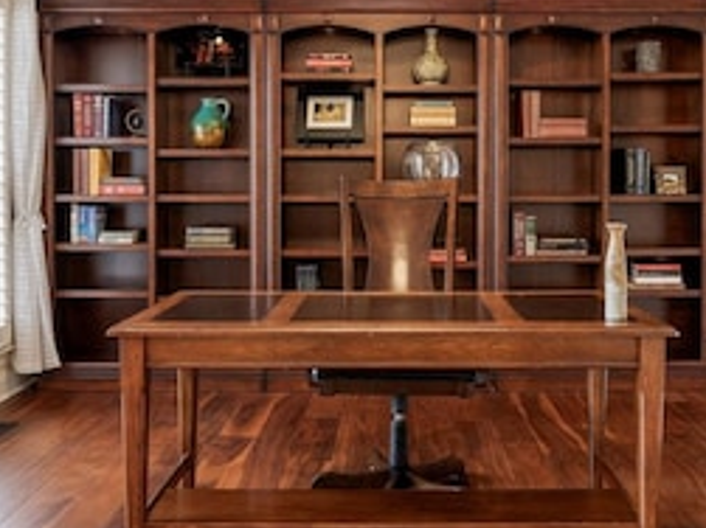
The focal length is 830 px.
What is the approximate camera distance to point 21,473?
330 cm

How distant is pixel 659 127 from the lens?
14.0 feet

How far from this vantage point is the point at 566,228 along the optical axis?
4.62 m

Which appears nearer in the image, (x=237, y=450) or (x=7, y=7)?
(x=237, y=450)

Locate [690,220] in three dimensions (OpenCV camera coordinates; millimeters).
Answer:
(1925, -257, 4605)

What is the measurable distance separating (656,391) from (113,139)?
3.33 m

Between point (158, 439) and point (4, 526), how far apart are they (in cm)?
95

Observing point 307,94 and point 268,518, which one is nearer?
point 268,518

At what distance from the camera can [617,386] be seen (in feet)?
14.2

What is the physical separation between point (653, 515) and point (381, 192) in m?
1.53

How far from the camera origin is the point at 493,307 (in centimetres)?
250

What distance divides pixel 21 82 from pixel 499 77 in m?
2.48

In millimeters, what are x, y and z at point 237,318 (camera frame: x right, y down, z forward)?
(-310, 141, 2324)

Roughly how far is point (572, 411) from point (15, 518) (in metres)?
2.40

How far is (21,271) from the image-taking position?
4386 millimetres

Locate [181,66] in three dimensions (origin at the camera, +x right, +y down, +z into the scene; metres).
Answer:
(-0.96, -1.13, 4.68)

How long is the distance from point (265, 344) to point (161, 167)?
9.29 feet

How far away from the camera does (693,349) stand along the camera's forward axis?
14.6 feet

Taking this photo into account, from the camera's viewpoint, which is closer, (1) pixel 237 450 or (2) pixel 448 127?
(1) pixel 237 450

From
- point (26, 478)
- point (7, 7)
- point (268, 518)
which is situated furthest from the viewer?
point (7, 7)

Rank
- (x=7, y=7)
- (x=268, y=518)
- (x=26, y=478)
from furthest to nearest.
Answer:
(x=7, y=7), (x=26, y=478), (x=268, y=518)

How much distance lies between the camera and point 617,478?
9.90 ft

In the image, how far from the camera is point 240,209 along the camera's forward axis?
4.82 meters
